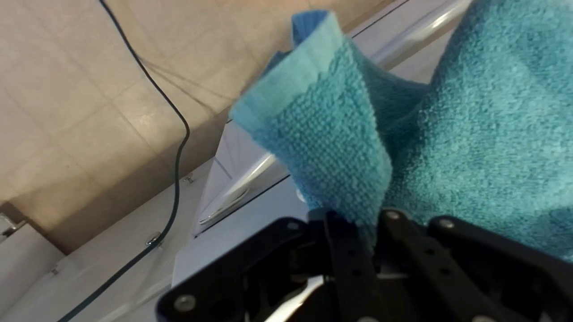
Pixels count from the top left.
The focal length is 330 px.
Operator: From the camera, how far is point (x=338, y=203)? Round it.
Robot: 0.13m
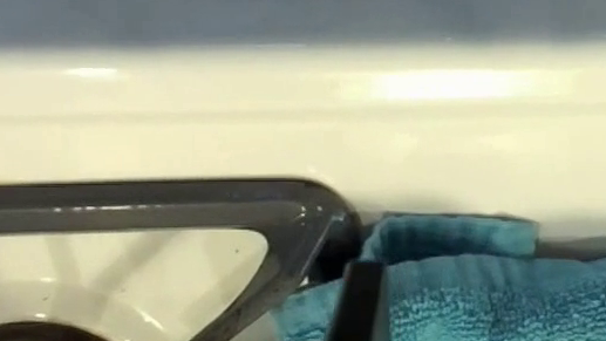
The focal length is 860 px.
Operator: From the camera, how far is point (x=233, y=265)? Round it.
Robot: 0.34m
